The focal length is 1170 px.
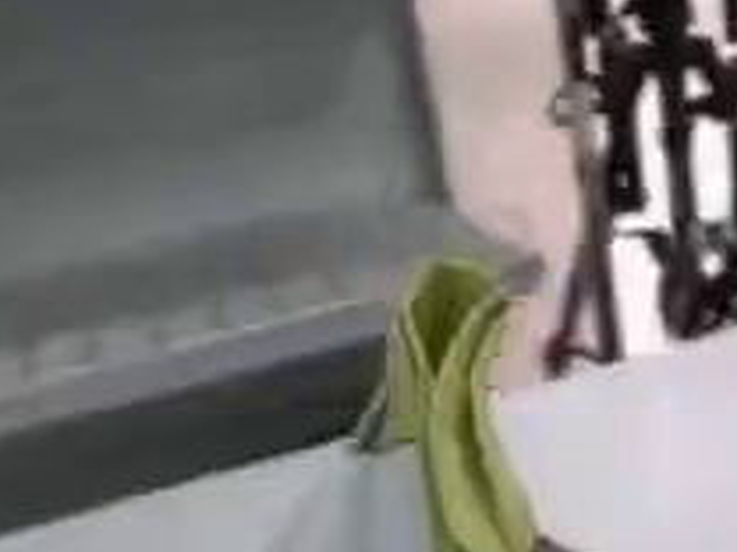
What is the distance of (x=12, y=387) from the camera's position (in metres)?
1.03

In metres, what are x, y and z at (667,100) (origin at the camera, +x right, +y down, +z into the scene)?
(0.325, -0.189, 1.245)

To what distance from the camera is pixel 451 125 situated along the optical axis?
143.5cm

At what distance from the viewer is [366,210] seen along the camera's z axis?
138.1cm

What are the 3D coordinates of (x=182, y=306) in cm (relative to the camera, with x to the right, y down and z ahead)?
(-18.0, 3.0, 116.1)

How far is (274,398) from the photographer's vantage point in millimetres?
1414

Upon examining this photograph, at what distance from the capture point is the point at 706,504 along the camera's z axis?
1.603ft

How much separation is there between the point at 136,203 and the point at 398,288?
404 millimetres

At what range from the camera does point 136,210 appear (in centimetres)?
135.8

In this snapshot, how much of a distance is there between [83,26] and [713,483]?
994mm

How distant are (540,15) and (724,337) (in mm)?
853

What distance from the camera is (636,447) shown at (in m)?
0.55

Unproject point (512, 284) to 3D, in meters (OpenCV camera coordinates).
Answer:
(0.136, 0.009, 1.090)

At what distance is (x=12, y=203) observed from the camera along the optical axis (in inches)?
52.07

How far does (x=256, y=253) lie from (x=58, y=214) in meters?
0.23

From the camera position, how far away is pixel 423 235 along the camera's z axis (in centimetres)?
124.8
